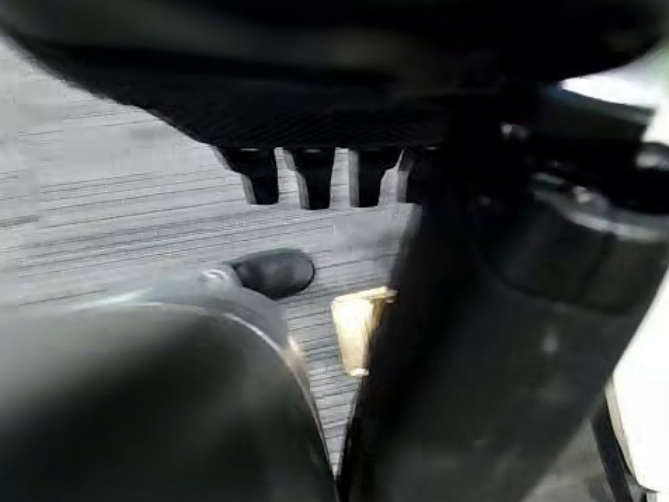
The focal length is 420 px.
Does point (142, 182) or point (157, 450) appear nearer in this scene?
point (157, 450)

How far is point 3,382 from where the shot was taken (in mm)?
75

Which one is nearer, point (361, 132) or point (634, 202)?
point (634, 202)

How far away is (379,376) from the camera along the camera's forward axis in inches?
2.52

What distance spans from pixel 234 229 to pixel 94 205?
19.2 centimetres

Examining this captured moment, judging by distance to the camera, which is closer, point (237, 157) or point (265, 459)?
point (265, 459)

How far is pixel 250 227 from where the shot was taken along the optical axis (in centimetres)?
62.0

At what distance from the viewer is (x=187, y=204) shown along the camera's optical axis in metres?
0.619

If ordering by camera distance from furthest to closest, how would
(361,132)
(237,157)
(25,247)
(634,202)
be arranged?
1. (25,247)
2. (237,157)
3. (361,132)
4. (634,202)

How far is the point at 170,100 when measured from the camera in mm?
64

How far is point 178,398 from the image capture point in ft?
0.257

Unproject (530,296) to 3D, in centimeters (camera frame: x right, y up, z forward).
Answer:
(2.1, -0.5, 4.4)

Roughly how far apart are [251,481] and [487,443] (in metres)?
0.048

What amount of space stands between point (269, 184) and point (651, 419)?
0.891 feet

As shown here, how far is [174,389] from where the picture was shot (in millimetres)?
81

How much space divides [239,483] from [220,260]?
0.549 meters

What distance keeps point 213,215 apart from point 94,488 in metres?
0.576

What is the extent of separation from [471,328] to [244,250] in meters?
0.584

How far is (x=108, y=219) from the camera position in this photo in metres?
0.605

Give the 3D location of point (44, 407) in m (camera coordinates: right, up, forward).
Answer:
(-0.048, -0.026, 0.072)

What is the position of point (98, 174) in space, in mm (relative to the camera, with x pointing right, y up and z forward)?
(-328, 106, 615)

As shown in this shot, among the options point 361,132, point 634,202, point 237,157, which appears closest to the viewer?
point 634,202

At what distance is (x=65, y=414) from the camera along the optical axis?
2.84 inches
